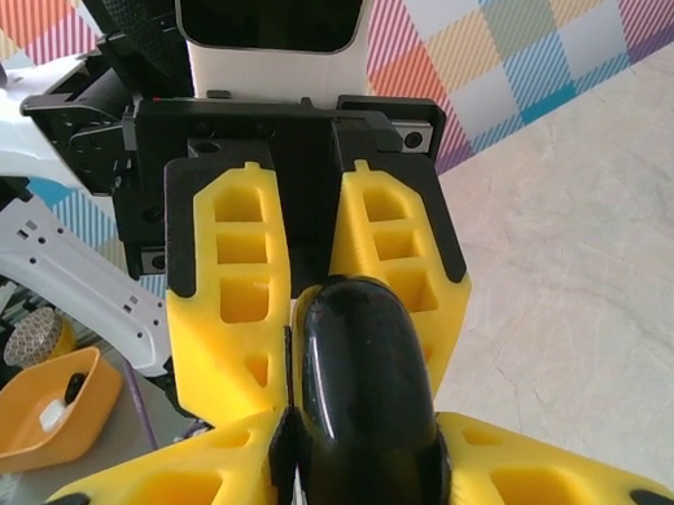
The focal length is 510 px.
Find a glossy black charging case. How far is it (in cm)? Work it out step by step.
Position in the image: (360, 369)
Opposite edges: (298, 420), (434, 411)
Apparent size = sqrt((434 - 298)^2 + (420 - 411)^2) = 136 px
Real size ≈ 2.1 cm
Depth = focal length * real size / apparent size = 510 * 2.1 / 136 = 7.9 cm
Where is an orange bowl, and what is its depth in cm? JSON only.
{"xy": [17, 433], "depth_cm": 80.3}
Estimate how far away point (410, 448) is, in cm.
7.2
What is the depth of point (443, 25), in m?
0.680
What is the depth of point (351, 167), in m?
0.128
